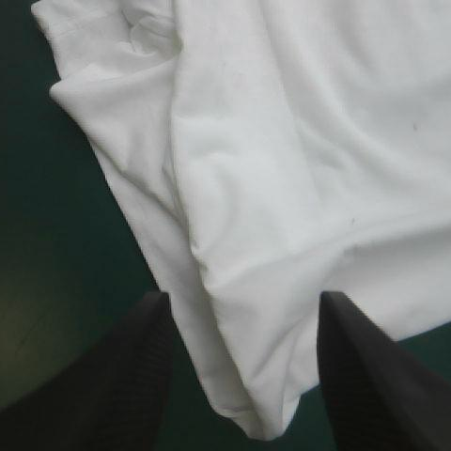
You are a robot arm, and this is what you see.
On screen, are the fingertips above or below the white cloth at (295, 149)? Below
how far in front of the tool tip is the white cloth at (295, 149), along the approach 18.4 cm
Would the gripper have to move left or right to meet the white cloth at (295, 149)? Right
